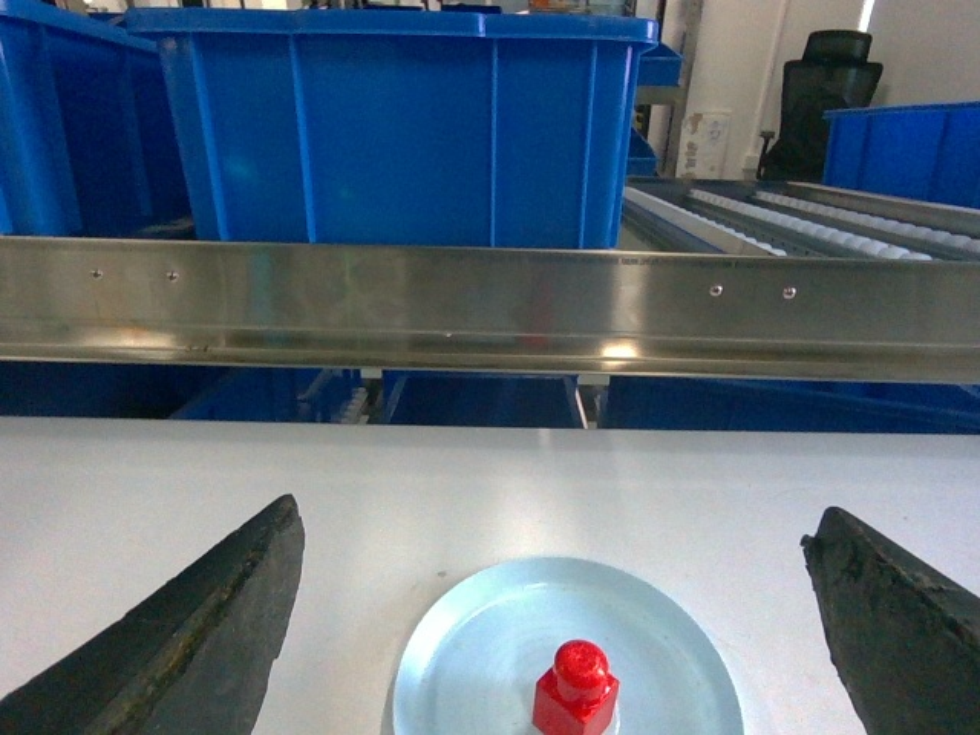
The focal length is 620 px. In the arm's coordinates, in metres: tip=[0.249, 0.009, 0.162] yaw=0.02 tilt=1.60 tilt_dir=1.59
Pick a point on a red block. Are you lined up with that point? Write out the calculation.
Red block: at (578, 691)
Spot straight below the gripper: below the image
Gap right in the image ≈ 0.029 m
Gap up in the image ≈ 0.109 m
Image right, in the arm's axes = (cos(yaw), sin(yaw)) = (cos(0.02), sin(0.02)) = (1.000, 0.020)
Image up, in the arm's axes = (-sin(yaw), cos(yaw)) = (-0.020, 1.000)
Move = gap right * image right + gap up * image up = 0.029 * (1.000, 0.020) + 0.109 * (-0.020, 1.000) = (0.027, 0.110) m
Goal = tip + move = (0.249, 0.009) + (0.027, 0.110) = (0.276, 0.119) m
Distance to move = sqrt(0.027^2 + 0.110^2) = 0.113 m
Lined up (within 0.02 m)? 0.113 >= 0.02, so no
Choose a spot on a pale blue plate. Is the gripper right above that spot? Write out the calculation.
Pale blue plate: at (476, 645)
Spot straight below the gripper: below the image
Gap right in the image ≈ -0.022 m
Gap up in the image ≈ 0.169 m
Image right, in the arm's axes = (cos(yaw), sin(yaw)) = (cos(0.02), sin(0.02)) = (1.000, 0.020)
Image up, in the arm's axes = (-sin(yaw), cos(yaw)) = (-0.020, 1.000)
Move = gap right * image right + gap up * image up = -0.022 * (1.000, 0.020) + 0.169 * (-0.020, 1.000) = (-0.025, 0.169) m
Goal = tip + move = (0.249, 0.009) + (-0.025, 0.169) = (0.224, 0.178) m
Distance to move = sqrt((-0.025)^2 + 0.169^2) = 0.171 m
Lined up (within 0.02 m)? 0.171 >= 0.02, so no
